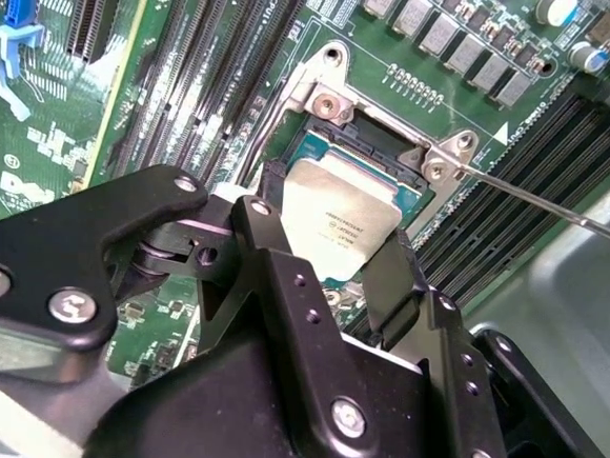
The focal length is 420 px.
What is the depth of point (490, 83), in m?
0.129
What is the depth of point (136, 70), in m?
0.113
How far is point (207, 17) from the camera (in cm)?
12.2
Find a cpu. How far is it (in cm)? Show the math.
Position in the image: (339, 221)
Opposite edges: (284, 183), (381, 244)
Size in pixels = √((381 - 284)² + (244 - 183)²) = 115 px
Real size ≈ 4.1 cm
Distance from the camera = focal length · real size / size in pixels = 420 · 4.1 / 115 = 15.0 cm
